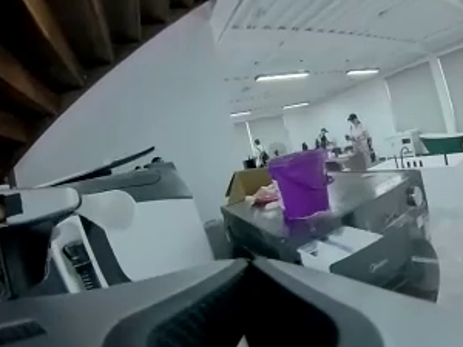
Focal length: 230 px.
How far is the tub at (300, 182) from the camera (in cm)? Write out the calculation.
Real span ≈ 13.1 cm
Edges: (279, 191), (326, 176)
Span in the image = √((326 − 279)² + (191 − 176)²) = 49 px
Depth = focal length × real span / span in the image = 230 × 13.1 / 49 = 61.5 cm
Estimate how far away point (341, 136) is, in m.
5.070
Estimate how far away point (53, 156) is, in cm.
135.7
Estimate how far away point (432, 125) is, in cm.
445.9
